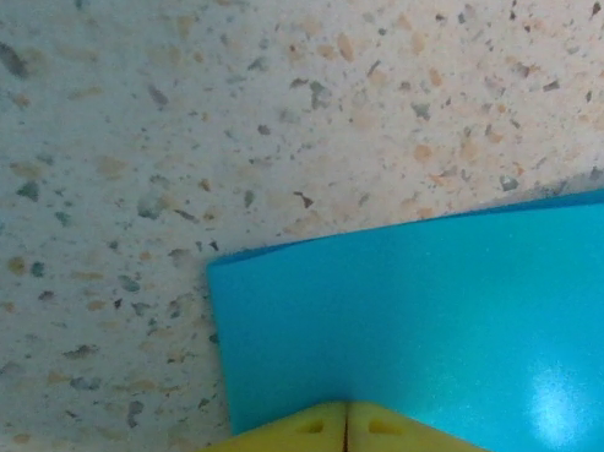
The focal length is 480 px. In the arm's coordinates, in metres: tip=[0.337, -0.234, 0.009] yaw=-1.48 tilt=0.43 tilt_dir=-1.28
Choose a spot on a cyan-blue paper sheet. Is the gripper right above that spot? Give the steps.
Cyan-blue paper sheet: pixel (500, 326)
Spot straight below the gripper: (344, 426)
Offset right in the picture ≈ 0.034 m
Offset up in the picture ≈ 0.015 m
Picture right, in the arm's axes = (cos(yaw), sin(yaw)) = (cos(-1.48), sin(-1.48)) = (0.091, -0.996)
Picture up, in the arm's axes = (-sin(yaw), cos(yaw)) = (0.996, 0.091)
Move = offset right × picture right + offset up × picture up = 0.034 × (0.091, -0.996) + 0.015 × (0.996, 0.091) = (0.018, -0.032) m
Target = tip + move = (0.337, -0.234) + (0.018, -0.032) = (0.355, -0.266) m
Distance to move = √(0.018² + (-0.032)²) = 0.037 m
Lined up (within 0.02 m)? 0.037 ≥ 0.02, so no
